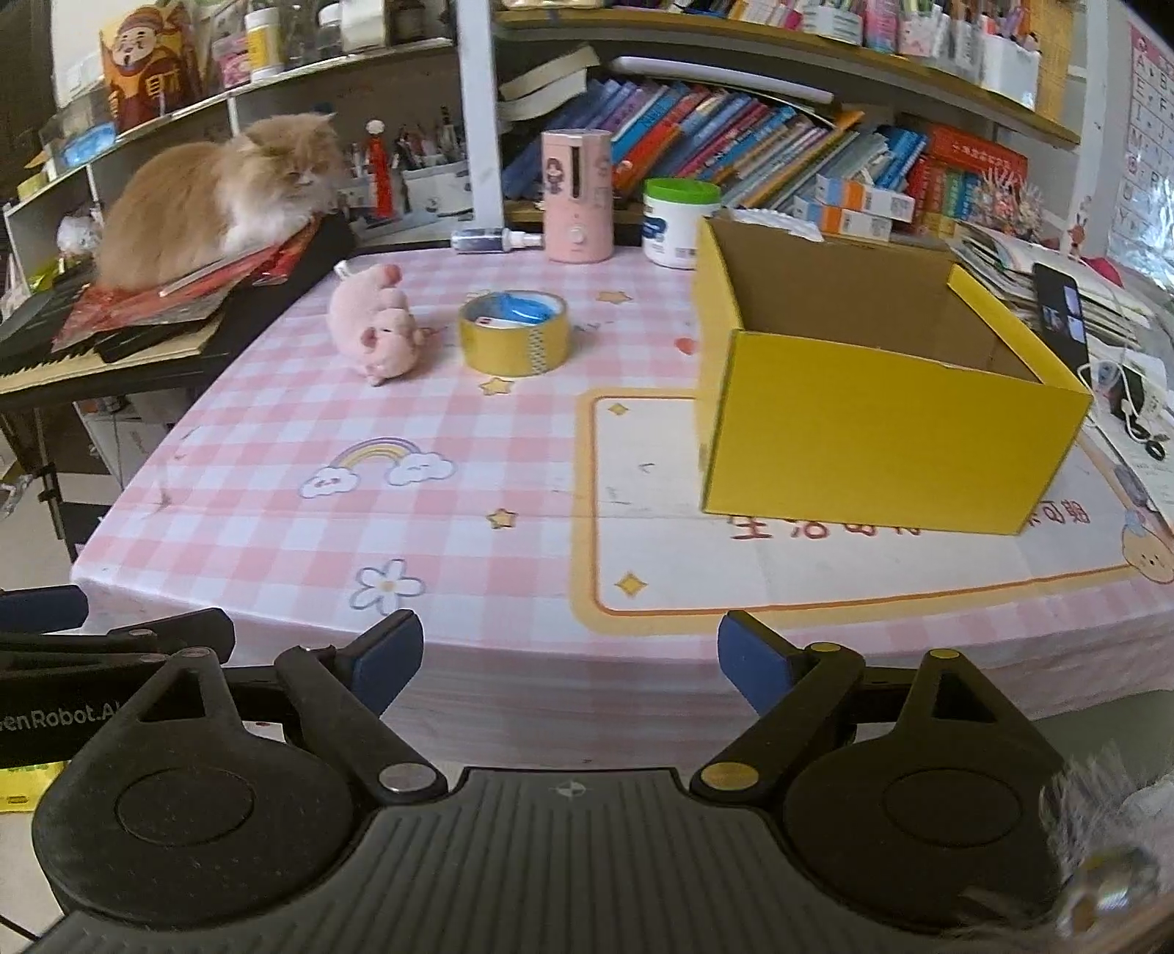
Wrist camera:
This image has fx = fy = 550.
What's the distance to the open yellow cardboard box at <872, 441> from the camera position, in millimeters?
255 millimeters
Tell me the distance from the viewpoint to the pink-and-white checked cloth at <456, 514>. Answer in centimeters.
31.2 centimeters
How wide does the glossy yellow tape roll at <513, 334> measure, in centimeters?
8.9 centimeters
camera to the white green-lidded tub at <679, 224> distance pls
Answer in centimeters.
55.9 centimeters
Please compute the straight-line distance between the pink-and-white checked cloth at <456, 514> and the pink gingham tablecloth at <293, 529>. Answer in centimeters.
10.2 centimeters
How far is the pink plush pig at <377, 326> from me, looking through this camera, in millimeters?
396 millimeters
